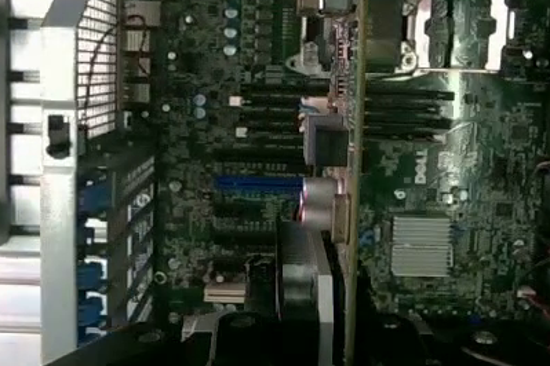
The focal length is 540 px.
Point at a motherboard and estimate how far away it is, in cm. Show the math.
Pixel: (237, 76)
Edge pixels: (128, 109), (540, 119)
Size in pixels = √((540 - 128)² + (119 - 109)²) = 412 px
True size ≈ 29.7 cm
Distance from the camera = focal length × true size / size in pixels = 540 × 29.7 / 412 = 38.9 cm
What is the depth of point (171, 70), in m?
0.387
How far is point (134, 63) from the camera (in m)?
0.373
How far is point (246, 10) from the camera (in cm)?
38.6
